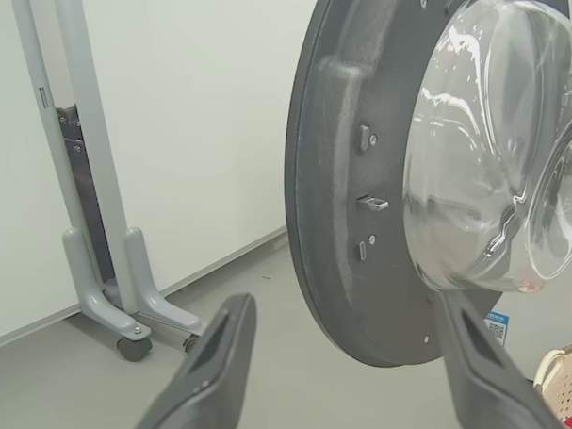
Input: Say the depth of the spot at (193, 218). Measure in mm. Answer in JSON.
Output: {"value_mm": 1037}
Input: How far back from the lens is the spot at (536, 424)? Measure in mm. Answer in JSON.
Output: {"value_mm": 73}
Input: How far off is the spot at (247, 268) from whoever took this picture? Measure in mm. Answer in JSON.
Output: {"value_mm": 1205}
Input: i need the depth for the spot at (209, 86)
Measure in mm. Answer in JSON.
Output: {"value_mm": 997}
